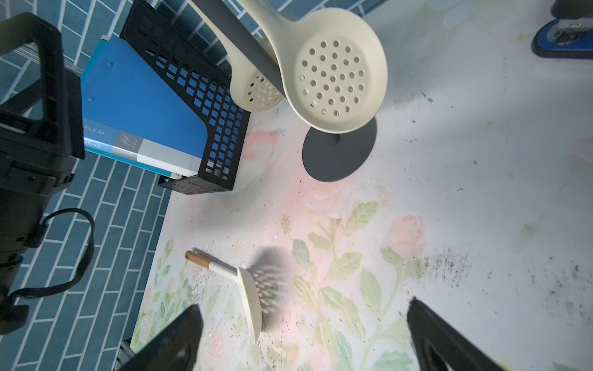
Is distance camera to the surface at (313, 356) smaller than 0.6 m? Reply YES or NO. YES
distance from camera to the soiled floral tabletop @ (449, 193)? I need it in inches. 9.5 in
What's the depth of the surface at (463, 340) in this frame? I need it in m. 0.069 m
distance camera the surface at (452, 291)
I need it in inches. 8.5 in
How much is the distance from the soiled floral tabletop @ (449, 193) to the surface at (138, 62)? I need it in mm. 652 mm
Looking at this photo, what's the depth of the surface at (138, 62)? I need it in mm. 476 mm
